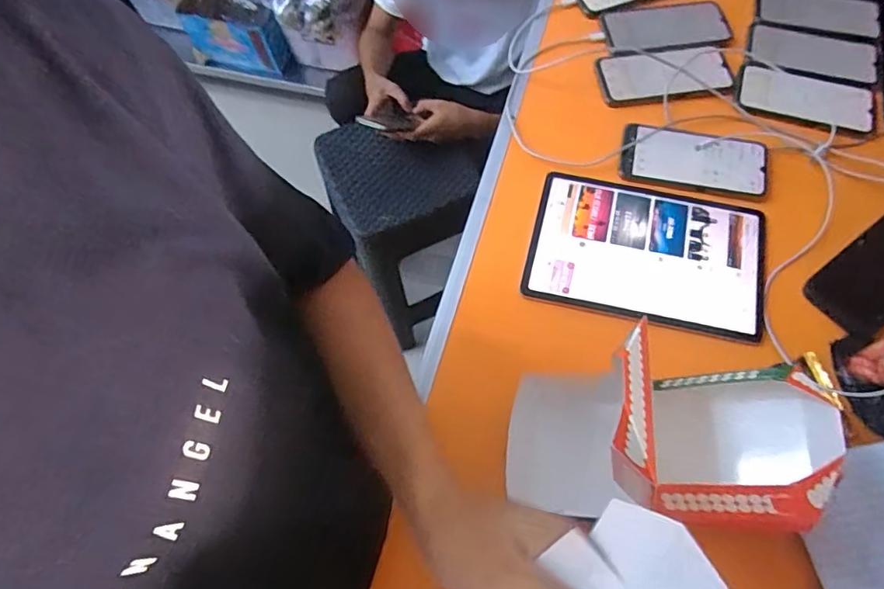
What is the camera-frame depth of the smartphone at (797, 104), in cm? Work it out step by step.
Edge pixels: (738, 86), (875, 117)
Physical size across the line of sight ≈ 17.5 cm
Size in pixels = √((875 − 738)² + (117 − 86)²) = 140 px
Focal length ≈ 520 px
Distance from the camera = focal length × physical size / size in pixels = 520 × 17.5 / 140 = 65.0 cm
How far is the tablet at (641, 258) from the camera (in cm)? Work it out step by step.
Edge pixels: (533, 233), (763, 279)
Physical size across the line of sight ≈ 25.7 cm
Size in pixels = √((763 − 533)² + (279 − 233)²) = 235 px
Distance from the camera = focal length × physical size / size in pixels = 520 × 25.7 / 235 = 56.9 cm
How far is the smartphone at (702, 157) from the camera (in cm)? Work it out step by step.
Edge pixels: (621, 150), (767, 173)
Physical size across the line of sight ≈ 17.6 cm
Size in pixels = √((767 − 621)² + (173 − 150)²) = 148 px
Distance from the camera = focal length × physical size / size in pixels = 520 × 17.6 / 148 = 61.8 cm
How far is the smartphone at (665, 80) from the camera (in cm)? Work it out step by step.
Edge pixels: (599, 83), (730, 71)
Physical size across the line of sight ≈ 17.0 cm
Size in pixels = √((730 − 599)² + (83 − 71)²) = 132 px
Distance from the camera = focal length × physical size / size in pixels = 520 × 17.0 / 132 = 67.0 cm
